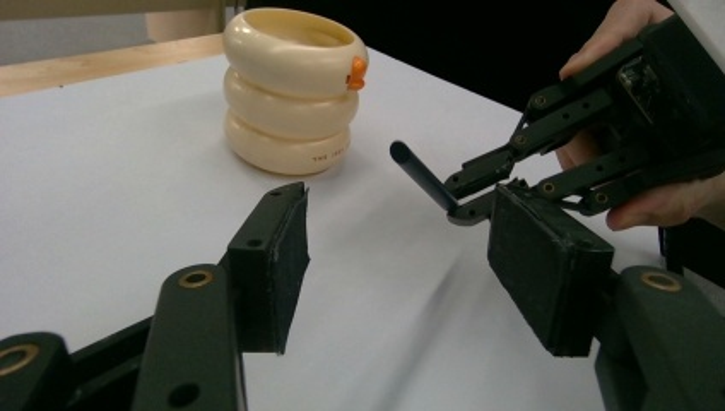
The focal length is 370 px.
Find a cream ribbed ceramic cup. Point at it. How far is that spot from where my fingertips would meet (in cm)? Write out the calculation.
Where the fingertips would meet: at (394, 230), depth ~ 11.4 cm
Cream ribbed ceramic cup: at (294, 53), depth ~ 23.0 cm
Forward = object depth - fingertip depth = 23.0 - 11.4 = 11.6 cm
Right of the fingertips ~ -5.2 cm
Down from the fingertips ~ -10.2 cm
Distance = sqrt(forward**2 + right**2 + down**2) = sqrt(11.6**2 + (-5.2)**2 + (-10.2)**2) = 16.3 cm
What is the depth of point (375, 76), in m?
0.48
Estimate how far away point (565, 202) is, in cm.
17.8
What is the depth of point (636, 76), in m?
0.17
